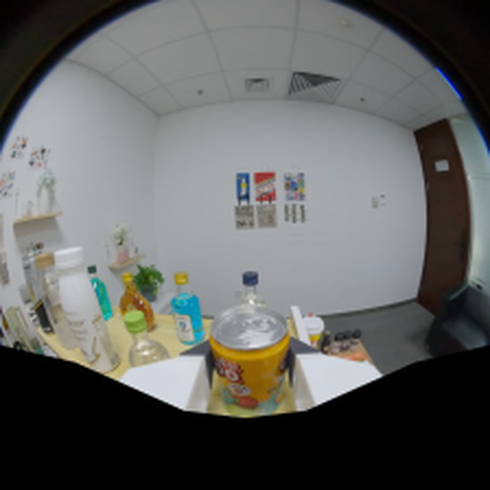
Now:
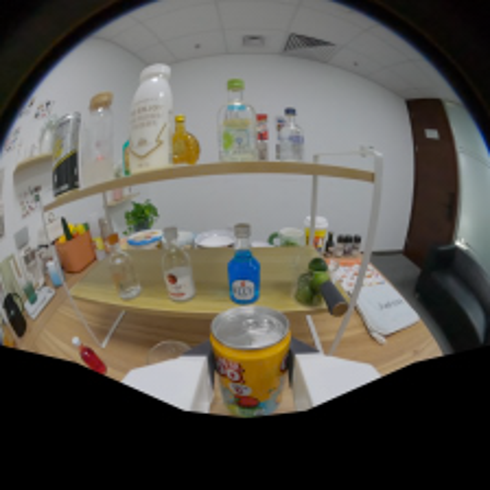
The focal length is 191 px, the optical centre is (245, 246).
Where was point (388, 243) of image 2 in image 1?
[401, 295]
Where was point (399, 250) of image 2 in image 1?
[412, 298]
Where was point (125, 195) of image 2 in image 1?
[131, 257]
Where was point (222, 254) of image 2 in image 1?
hidden
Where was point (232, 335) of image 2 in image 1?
moved
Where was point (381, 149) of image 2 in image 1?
[393, 196]
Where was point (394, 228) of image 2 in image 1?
[407, 277]
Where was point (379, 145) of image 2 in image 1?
[390, 191]
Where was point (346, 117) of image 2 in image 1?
[356, 165]
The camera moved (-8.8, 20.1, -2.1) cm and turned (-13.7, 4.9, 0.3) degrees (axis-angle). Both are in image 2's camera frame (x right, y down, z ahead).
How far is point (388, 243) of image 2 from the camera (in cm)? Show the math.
Match in image 1: (401, 295)
Lens distortion: too large to triangulate
Estimated depth ≈ 219.5 cm
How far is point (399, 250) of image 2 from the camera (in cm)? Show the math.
Match in image 1: (412, 298)
Lens distortion: too large to triangulate
Estimated depth ≈ 222.6 cm
